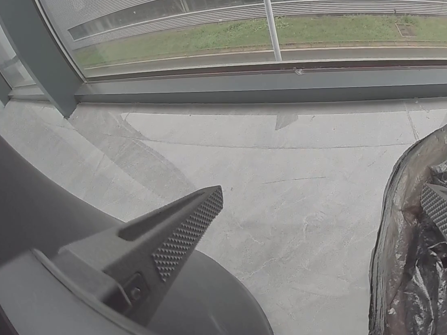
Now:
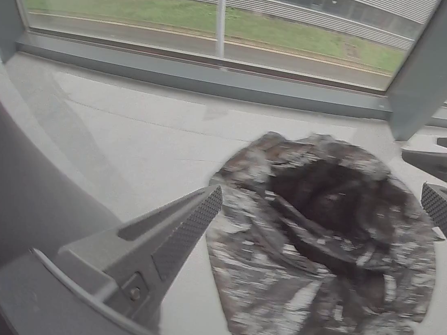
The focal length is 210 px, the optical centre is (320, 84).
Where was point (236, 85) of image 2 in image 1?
[318, 86]
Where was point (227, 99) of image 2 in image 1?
[310, 104]
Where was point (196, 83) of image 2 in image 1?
[272, 94]
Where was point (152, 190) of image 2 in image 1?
[248, 223]
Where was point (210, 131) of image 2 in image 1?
[300, 143]
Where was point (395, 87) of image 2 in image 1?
out of view
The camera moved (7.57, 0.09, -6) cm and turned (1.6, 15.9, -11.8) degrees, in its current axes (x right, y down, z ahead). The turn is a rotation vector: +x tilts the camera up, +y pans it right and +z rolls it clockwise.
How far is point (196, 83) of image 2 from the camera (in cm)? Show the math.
In image 1: (272, 94)
Lens distortion: too large to triangulate
Depth: about 49.0 cm
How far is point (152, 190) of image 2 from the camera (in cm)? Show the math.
In image 1: (248, 223)
Lens distortion: too large to triangulate
Depth: about 31.0 cm
